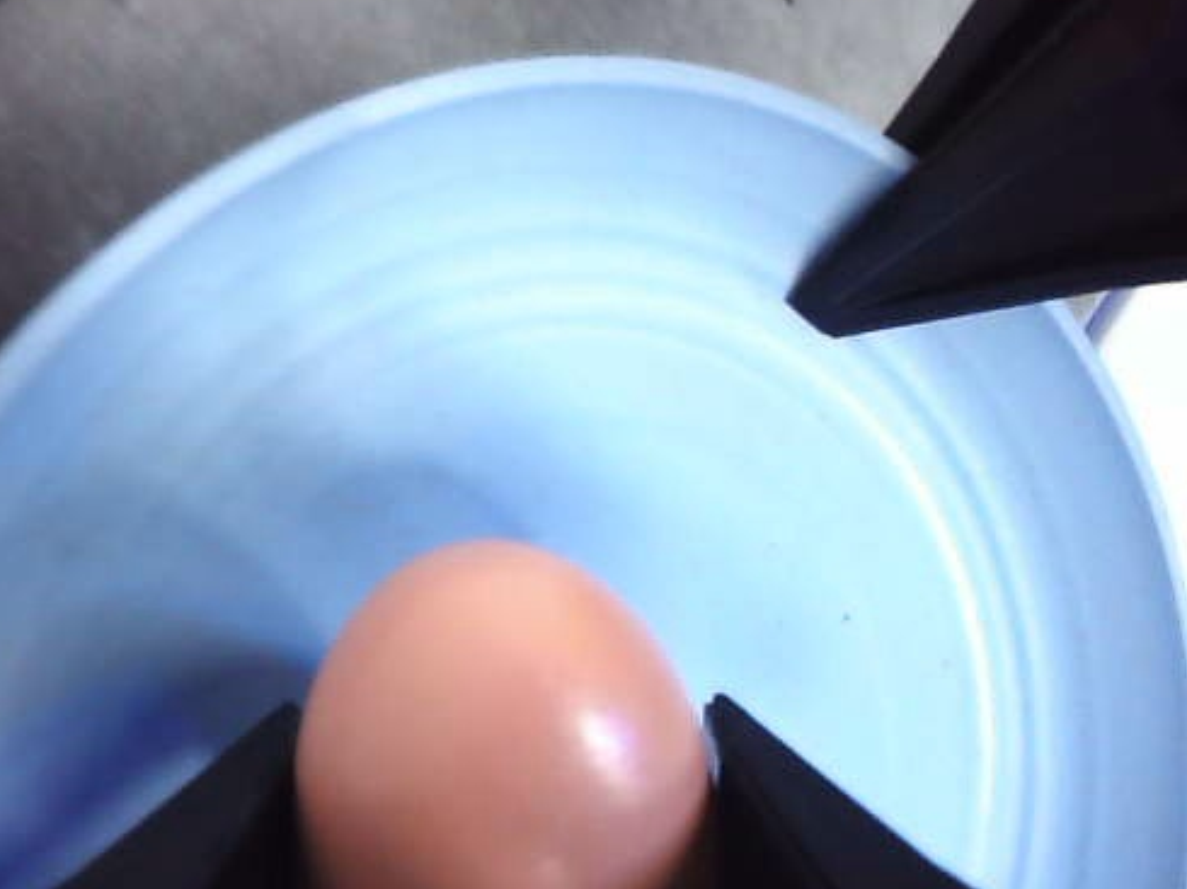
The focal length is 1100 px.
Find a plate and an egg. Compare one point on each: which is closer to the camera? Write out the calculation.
Plate: pixel (478, 306), depth ≈ 14.4 cm
Egg: pixel (505, 790), depth ≈ 9.9 cm
Depths: 9.9 < 14.4
Closer: egg
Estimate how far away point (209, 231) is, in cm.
11.3
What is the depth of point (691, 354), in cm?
15.7
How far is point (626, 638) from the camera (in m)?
0.113
